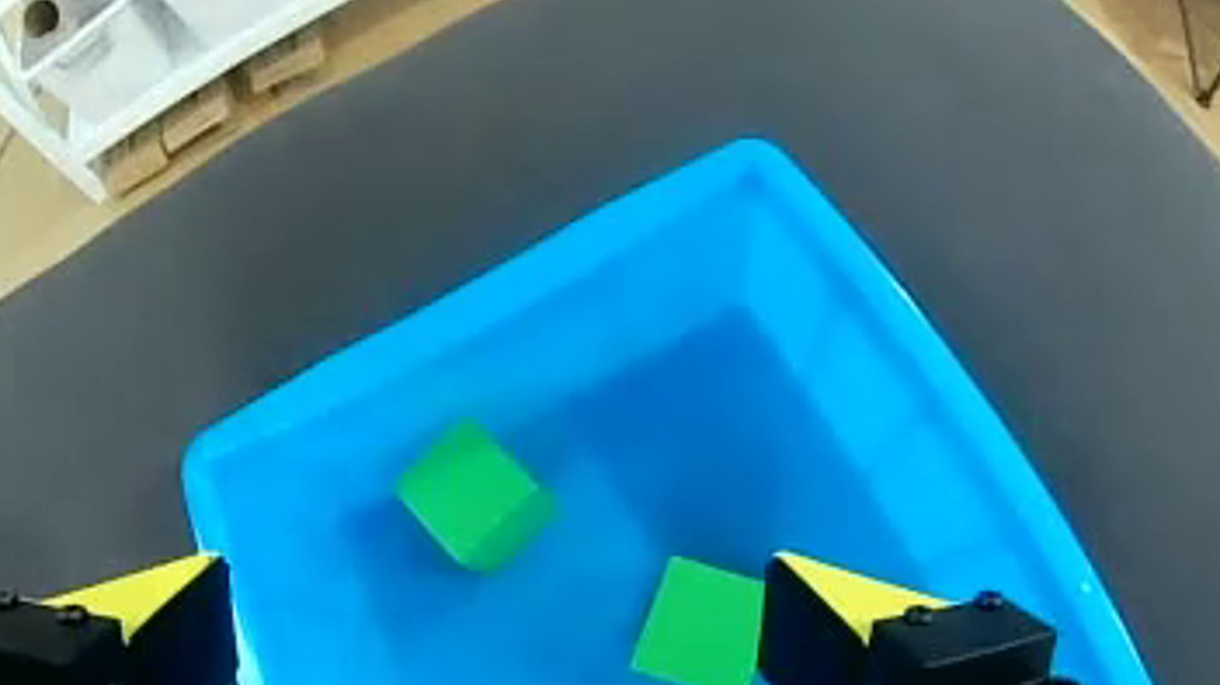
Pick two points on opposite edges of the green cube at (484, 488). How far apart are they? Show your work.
Physical size ≈ 2.9 cm
Endpoints: (434, 538), (513, 460)
Size in pixels = √((513 - 434)² + (538 - 460)²) = 111 px
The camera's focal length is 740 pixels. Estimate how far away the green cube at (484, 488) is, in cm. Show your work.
Distance from the camera = focal length · physical size / size in pixels = 740 · 2.9 / 111 = 19.3 cm
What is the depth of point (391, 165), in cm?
29.4
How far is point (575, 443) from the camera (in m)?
0.21
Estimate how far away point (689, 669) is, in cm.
15.2
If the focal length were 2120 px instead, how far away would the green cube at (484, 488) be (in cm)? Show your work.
Distance from the camera = focal length · physical size / size in pixels = 2120 · 2.9 / 111 = 55.4 cm
